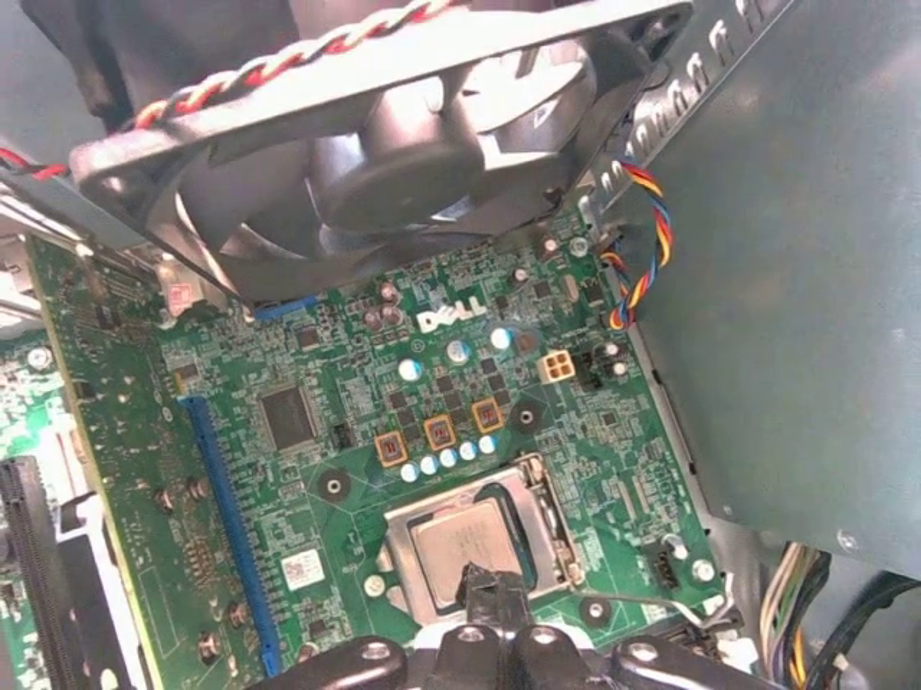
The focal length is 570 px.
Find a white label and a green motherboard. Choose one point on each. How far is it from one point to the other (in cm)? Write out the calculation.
White label: pixel (302, 568), depth ≈ 20.4 cm
Green motherboard: pixel (360, 403), depth ≈ 21.4 cm
Gap across the image ≈ 6.2 cm
Depth gap = 21.4 − 20.4 = 1.0 cm
Distance = √(gap across the image² + depth gap²) = √(6.2² + 1.0²) = 6.3 cm
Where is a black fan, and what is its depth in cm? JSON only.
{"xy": [423, 143], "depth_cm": 10.7}
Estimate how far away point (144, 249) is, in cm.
18.1
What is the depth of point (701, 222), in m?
0.17
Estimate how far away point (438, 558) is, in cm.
20.2
